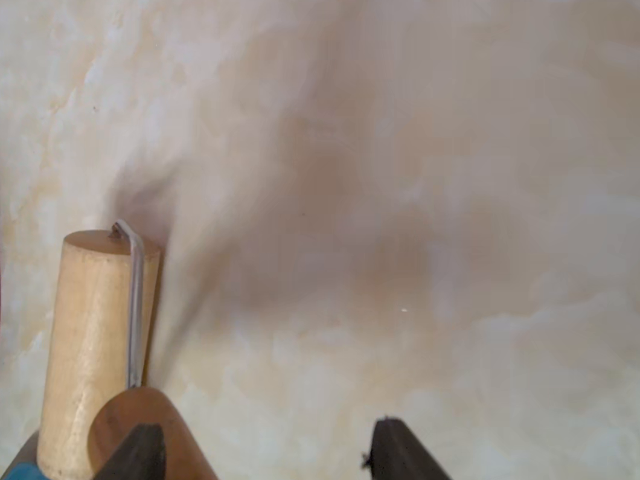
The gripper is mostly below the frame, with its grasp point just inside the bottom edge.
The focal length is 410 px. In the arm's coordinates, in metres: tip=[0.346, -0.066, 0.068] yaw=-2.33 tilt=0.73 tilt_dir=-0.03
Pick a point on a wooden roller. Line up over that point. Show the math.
Wooden roller: at (93, 350)
Spot straight below the gripper: (346, 385)
Error right in the image ≈ -0.093 m
Error up in the image ≈ 0.007 m
Image right, in the arm's axes = (cos(yaw), sin(yaw)) = (cos(-2.33), sin(-2.33)) = (-0.688, -0.725)
Image up, in the arm's axes = (-sin(yaw), cos(yaw)) = (0.725, -0.688)
Move = error right × image right + error up × image up = -0.093 × (-0.688, -0.725) + 0.007 × (0.725, -0.688) = (0.069, 0.063) m
Goal = tip + move = (0.346, -0.066) + (0.069, 0.063) = (0.415, -0.003) m
Distance to move = √(0.069² + 0.063²) = 0.093 m
Already lined up (within 0.02 m)? 0.093 ≥ 0.02, so no
